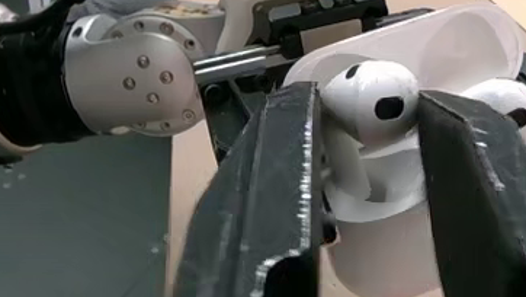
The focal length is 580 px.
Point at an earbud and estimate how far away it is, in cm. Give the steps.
Pixel: (372, 96)
Edge pixels: (343, 128), (409, 71)
Size in pixels = sqrt((409 - 343)^2 + (128 - 71)^2) = 87 px
Real size: about 1.5 cm
Distance from the camera = focal length * real size / size in pixels = 580 * 1.5 / 87 = 10.0 cm
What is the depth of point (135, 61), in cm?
24.8
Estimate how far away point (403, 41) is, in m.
0.118
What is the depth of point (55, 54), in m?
0.255
